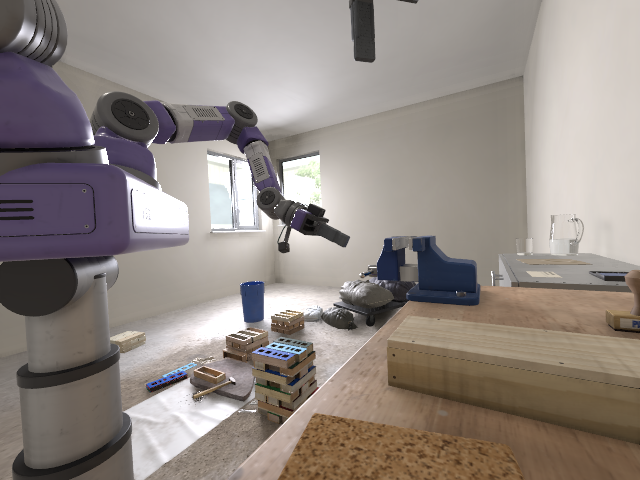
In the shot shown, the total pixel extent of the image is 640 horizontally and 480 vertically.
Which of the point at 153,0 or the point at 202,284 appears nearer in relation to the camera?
the point at 153,0

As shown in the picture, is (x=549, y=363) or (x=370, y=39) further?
(x=370, y=39)

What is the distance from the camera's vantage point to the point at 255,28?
271.6cm

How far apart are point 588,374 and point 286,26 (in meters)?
3.33

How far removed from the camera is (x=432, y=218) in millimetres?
4443

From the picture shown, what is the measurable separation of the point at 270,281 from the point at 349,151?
9.940ft

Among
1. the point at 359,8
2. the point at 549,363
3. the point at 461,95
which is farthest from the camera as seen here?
the point at 461,95

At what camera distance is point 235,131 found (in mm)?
832

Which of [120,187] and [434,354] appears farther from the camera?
[120,187]

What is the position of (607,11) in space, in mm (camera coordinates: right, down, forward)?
(1252, -995, 1239)

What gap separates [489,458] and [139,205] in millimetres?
394

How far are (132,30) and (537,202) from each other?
4.39 metres

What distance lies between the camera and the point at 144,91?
12.366ft

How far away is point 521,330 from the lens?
26.8 cm

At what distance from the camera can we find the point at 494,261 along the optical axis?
4.05 m

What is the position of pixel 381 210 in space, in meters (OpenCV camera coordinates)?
(1.048, -0.503, 4.848)

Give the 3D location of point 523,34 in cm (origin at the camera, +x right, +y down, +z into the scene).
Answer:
(212.8, -214.9, 297.6)

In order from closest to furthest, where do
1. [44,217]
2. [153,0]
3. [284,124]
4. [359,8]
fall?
1. [44,217]
2. [359,8]
3. [153,0]
4. [284,124]

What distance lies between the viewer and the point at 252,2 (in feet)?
7.91

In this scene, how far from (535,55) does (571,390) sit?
3922 millimetres

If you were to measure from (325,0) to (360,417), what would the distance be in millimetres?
3100

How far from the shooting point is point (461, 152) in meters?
4.20

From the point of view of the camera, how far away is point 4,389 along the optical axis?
2.05 m
